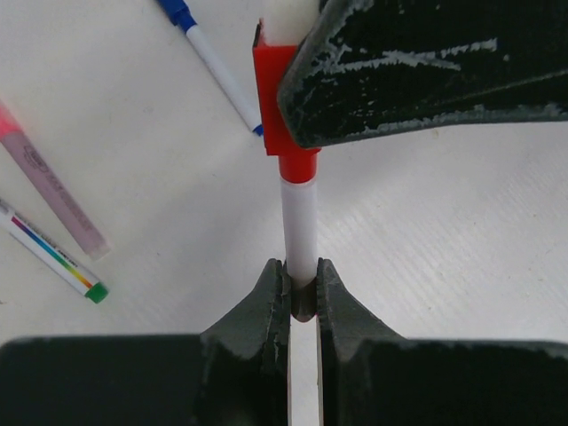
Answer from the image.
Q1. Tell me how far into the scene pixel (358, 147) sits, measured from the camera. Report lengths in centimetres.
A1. about 23.3 centimetres

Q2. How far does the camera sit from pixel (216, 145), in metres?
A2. about 0.228 metres

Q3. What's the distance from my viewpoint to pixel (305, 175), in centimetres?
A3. about 9.3 centimetres

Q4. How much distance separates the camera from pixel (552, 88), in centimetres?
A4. about 5.3 centimetres

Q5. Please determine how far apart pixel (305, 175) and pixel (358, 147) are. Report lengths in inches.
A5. about 5.9 inches

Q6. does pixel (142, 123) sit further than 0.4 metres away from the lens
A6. no

